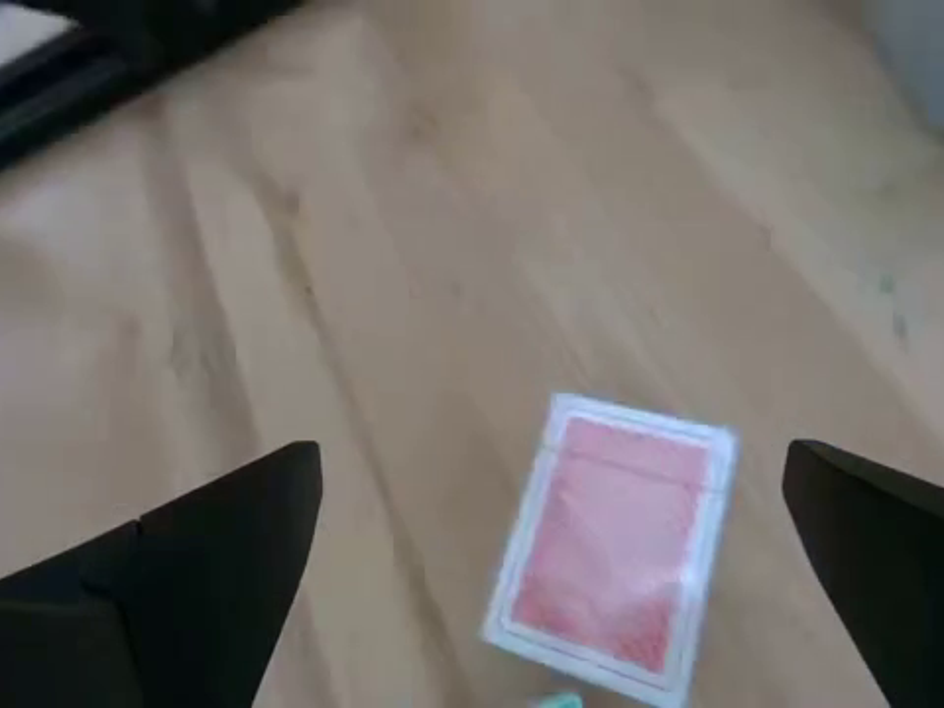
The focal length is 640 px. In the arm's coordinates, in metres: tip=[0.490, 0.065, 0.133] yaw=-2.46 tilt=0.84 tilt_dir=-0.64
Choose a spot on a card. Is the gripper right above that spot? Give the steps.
Card: pixel (602, 581)
Where the gripper would land: (611, 557)
Gap right in the picture: about -0.003 m
Gap up in the picture: about -0.007 m
Picture right, in the arm's axes = (cos(yaw), sin(yaw)) = (cos(-2.46), sin(-2.46)) = (-0.777, -0.630)
Picture up, in the arm's axes = (-sin(yaw), cos(yaw)) = (0.630, -0.777)
Move = gap right * picture right + gap up * picture up = -0.003 * (-0.777, -0.630) + (-0.007) * (0.630, -0.777) = (-0.002, 0.007) m
Goal = tip + move = (0.490, 0.065) + (-0.002, 0.007) = (0.488, 0.072) m
Distance to move = sqrt((-0.002)^2 + 0.007^2) = 0.007 m
Lined up (within 0.02 m)? 0.007 < 0.02, so yes
